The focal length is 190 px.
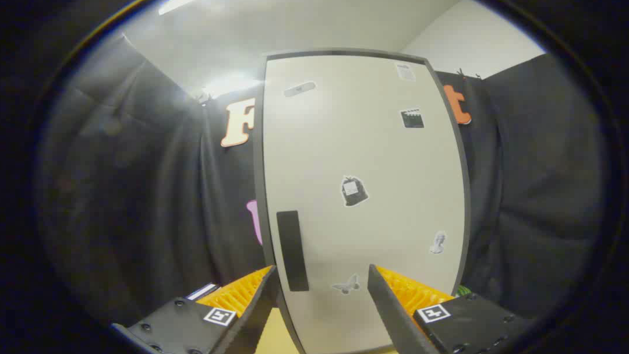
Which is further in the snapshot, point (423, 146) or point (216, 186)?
point (216, 186)

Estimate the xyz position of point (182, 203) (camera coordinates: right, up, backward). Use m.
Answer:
(-0.577, -0.116, -0.679)

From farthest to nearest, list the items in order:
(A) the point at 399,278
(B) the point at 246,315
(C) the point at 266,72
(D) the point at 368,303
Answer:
(C) the point at 266,72 → (D) the point at 368,303 → (A) the point at 399,278 → (B) the point at 246,315

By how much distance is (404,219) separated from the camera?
0.842 feet

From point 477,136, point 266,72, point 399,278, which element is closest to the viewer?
point 399,278

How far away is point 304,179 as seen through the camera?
27.2 centimetres

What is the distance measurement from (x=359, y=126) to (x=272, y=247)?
9.77 inches

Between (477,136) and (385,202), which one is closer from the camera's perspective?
(385,202)

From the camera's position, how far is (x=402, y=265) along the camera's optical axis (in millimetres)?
246

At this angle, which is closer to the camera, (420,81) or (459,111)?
(420,81)

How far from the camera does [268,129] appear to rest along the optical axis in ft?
0.948

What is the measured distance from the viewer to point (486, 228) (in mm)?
721

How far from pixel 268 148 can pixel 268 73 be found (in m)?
0.184

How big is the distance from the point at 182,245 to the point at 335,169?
29.28 inches

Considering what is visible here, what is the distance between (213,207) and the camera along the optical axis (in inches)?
31.83

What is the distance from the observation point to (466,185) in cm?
26.0

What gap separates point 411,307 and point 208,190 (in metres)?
0.948

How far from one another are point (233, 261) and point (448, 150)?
936mm

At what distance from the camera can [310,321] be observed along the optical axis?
236mm

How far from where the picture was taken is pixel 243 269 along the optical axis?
2.451 feet

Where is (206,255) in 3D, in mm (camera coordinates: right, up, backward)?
(-512, -400, -713)

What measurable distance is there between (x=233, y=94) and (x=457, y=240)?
4.159 feet

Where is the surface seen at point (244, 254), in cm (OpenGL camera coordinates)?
(-32.5, -39.7, -76.3)
